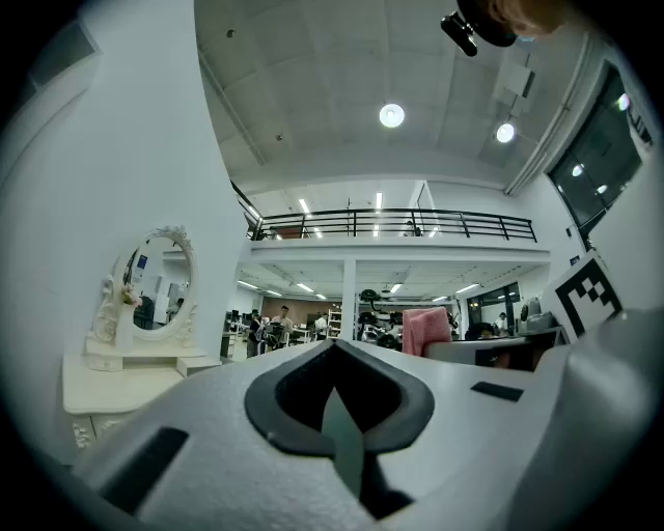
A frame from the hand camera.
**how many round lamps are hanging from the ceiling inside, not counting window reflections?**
two

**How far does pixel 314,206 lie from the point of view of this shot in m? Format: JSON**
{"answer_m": 5.07}

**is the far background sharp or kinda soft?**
a bit soft

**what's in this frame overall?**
A fisheye view over a pale gripper of a tall white room, with an ornate vanity on the left, a railed upper level and a busy work area with people at the back.

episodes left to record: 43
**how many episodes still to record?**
43 episodes

